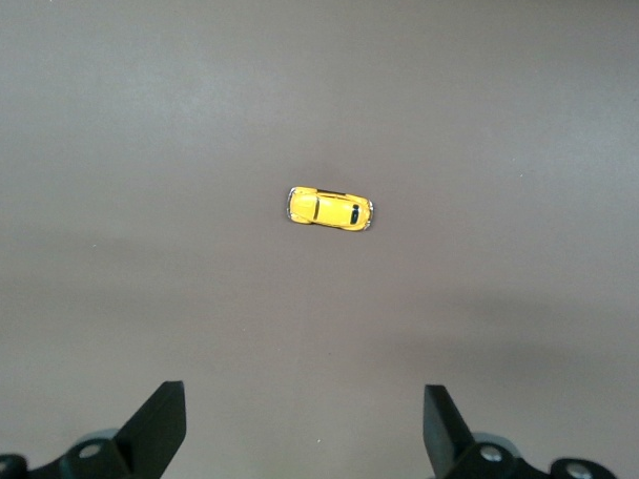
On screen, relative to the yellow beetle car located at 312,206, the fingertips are lower.
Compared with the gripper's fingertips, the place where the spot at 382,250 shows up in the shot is higher.
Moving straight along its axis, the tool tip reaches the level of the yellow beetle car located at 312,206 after 0.370 m.
